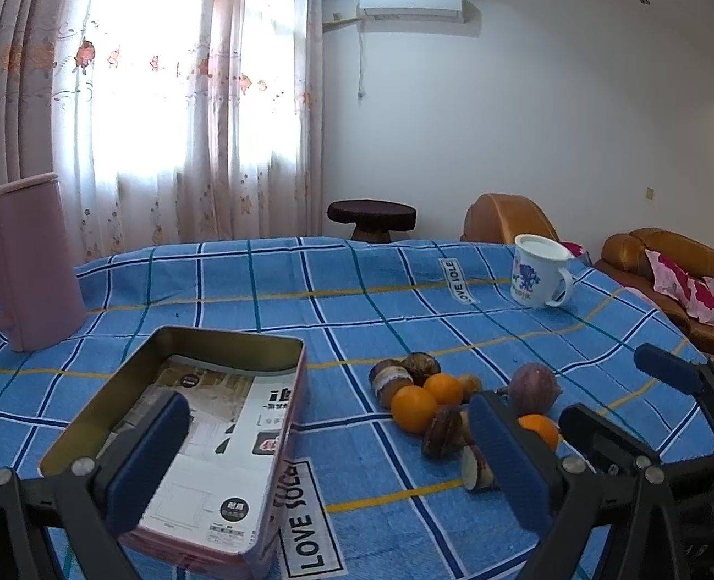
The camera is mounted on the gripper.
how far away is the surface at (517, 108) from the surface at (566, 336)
241 centimetres.
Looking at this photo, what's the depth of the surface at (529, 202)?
149 centimetres.
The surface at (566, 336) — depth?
41 centimetres.
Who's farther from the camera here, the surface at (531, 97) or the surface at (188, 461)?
The surface at (531, 97).
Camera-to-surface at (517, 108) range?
208 centimetres.
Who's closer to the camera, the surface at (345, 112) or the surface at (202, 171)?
The surface at (202, 171).
